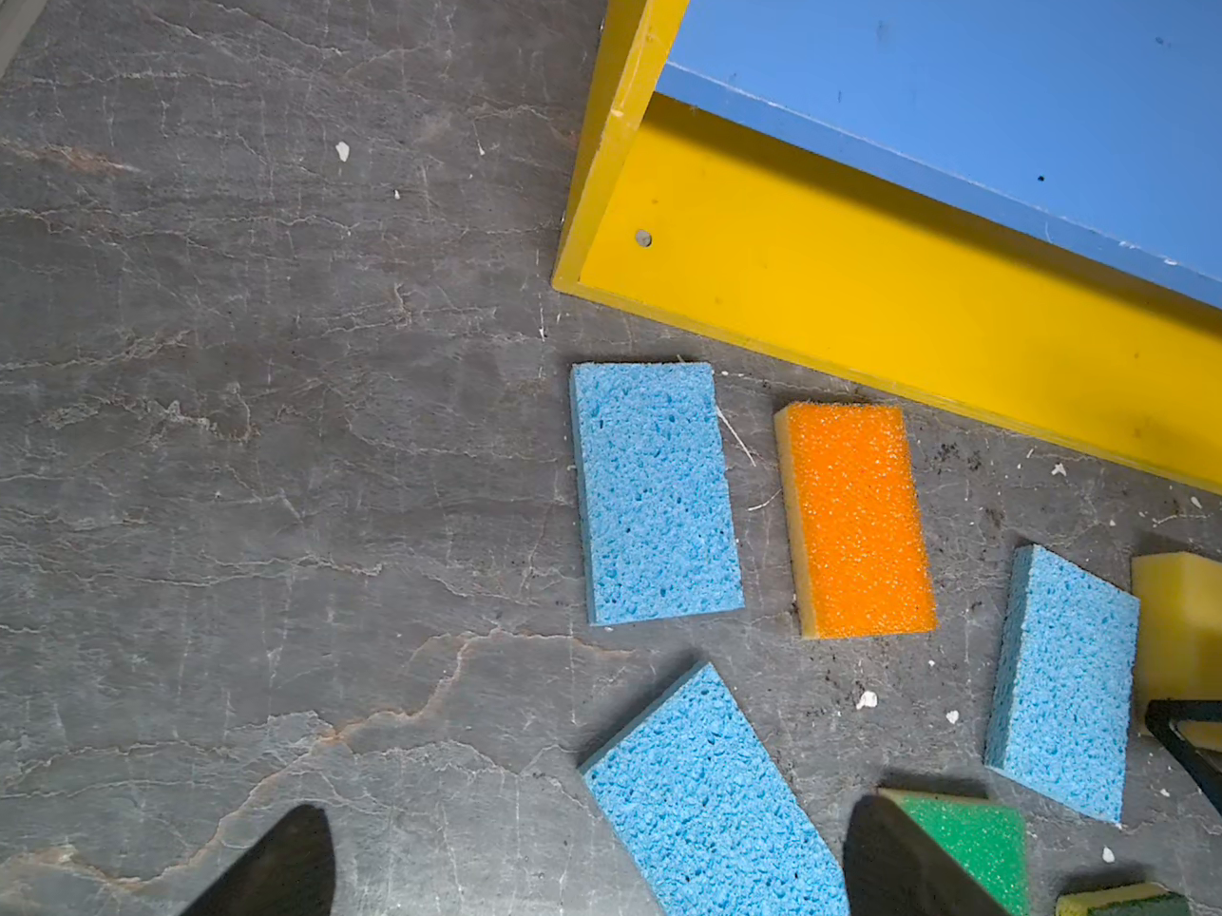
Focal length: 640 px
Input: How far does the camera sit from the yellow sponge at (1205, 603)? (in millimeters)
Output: 366 mm
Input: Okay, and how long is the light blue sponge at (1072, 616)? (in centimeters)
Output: 11.9 cm
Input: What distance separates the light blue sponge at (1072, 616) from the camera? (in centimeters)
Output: 35.6 cm
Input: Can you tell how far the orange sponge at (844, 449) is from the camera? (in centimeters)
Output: 33.7 cm
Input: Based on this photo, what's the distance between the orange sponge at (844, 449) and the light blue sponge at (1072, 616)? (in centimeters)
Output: 16.2 cm
